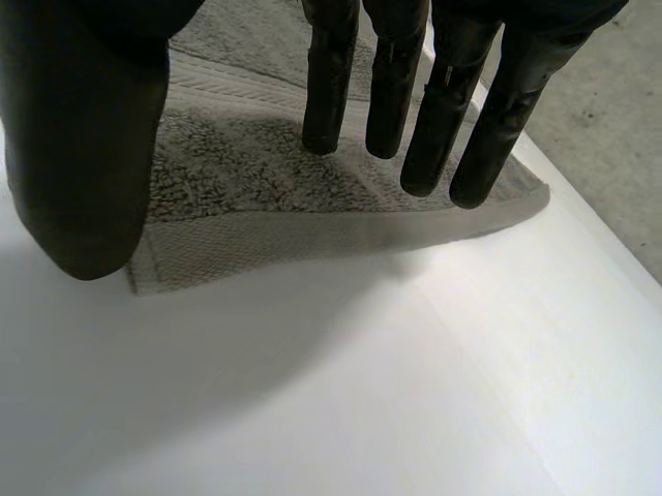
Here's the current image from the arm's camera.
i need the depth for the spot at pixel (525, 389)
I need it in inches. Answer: about 7.2 inches
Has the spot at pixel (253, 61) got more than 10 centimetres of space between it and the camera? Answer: yes
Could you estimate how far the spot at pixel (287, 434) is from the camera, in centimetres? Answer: about 10.9 centimetres
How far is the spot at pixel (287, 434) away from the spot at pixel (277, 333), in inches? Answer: about 1.1 inches
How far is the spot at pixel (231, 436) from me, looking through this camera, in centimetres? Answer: about 10.1 centimetres
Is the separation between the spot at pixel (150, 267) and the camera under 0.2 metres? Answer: yes
